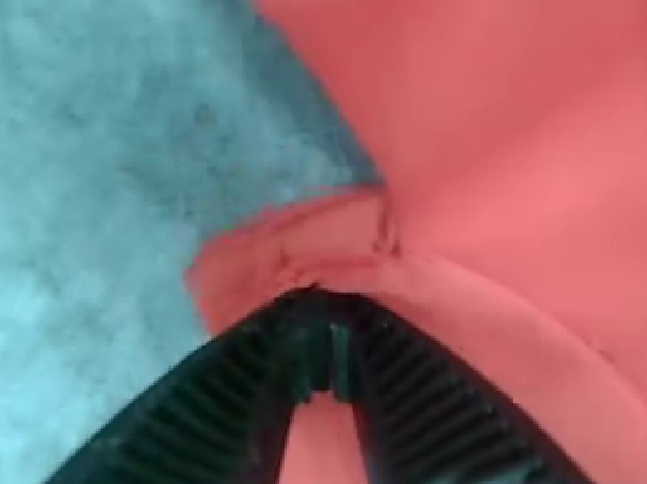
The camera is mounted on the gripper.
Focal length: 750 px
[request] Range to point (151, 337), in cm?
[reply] 13.2
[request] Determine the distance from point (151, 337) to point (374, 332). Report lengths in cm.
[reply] 4.0
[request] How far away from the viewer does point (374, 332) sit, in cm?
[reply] 11.8
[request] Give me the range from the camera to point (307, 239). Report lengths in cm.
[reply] 11.8
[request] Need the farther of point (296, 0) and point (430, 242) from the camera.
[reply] point (430, 242)
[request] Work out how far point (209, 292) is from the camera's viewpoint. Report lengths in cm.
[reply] 12.5
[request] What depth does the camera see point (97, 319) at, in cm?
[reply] 13.1
